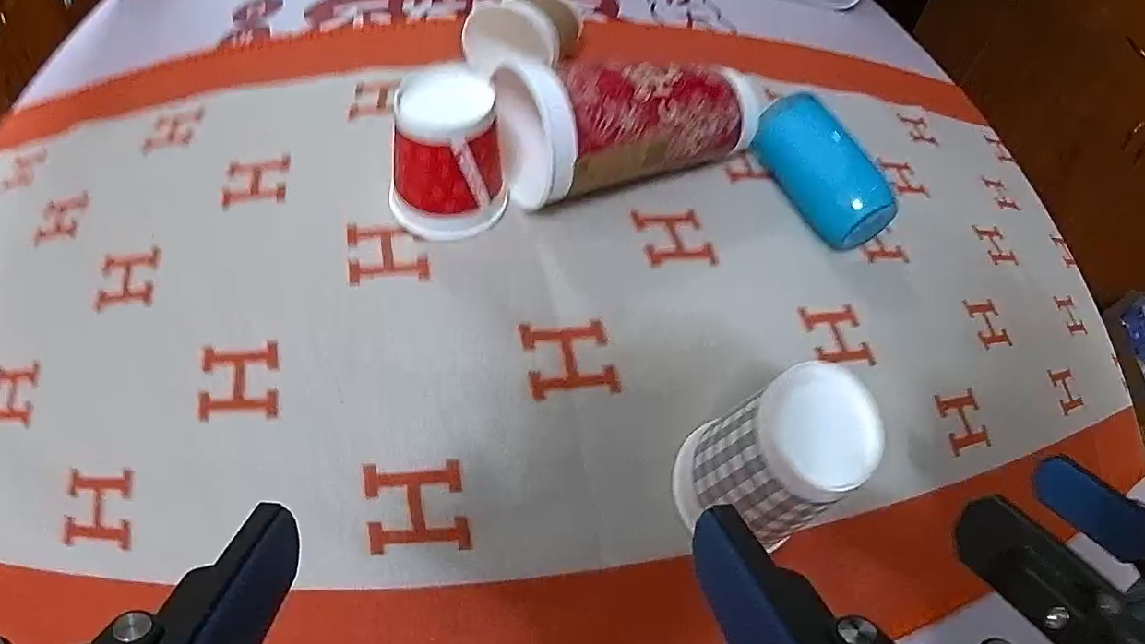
Set the gripper width for the short red paper cup located at [447, 192]: how wide is it?
a: 5.7 centimeters
b: 3.1 centimeters
c: 1.7 centimeters
d: 10.2 centimeters
a: 5.7 centimeters
I'd like the distance from the camera to the short red paper cup located at [447, 192].
a: 29.4 centimeters
b: 14.7 centimeters
c: 59.0 centimeters
a: 29.4 centimeters
From the camera, how far is the blue cylindrical cup located at [817, 162]?
a: 7.7 centimeters
b: 30.7 centimeters
c: 15.3 centimeters
b: 30.7 centimeters
